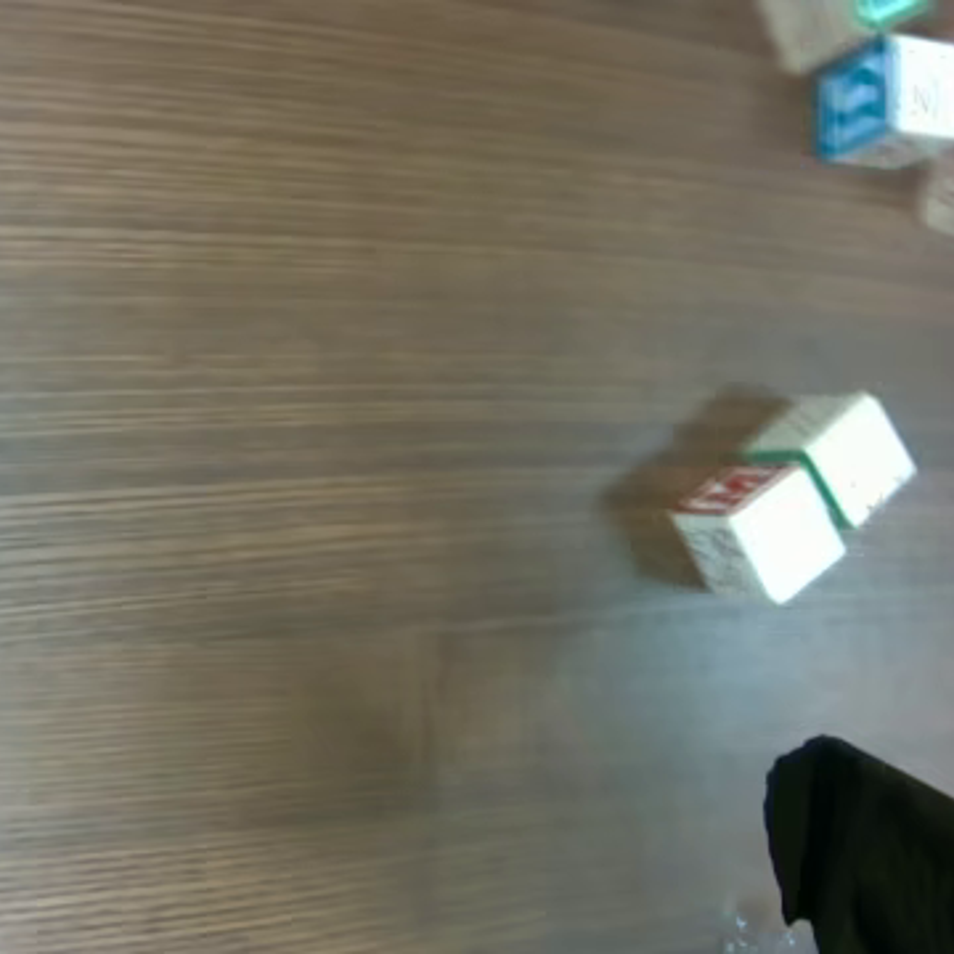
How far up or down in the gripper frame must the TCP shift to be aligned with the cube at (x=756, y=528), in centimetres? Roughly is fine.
5 cm down.
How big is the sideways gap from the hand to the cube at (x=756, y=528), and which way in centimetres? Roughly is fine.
11 cm to the right.
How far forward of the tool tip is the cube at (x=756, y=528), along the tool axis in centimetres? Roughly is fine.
14 cm.
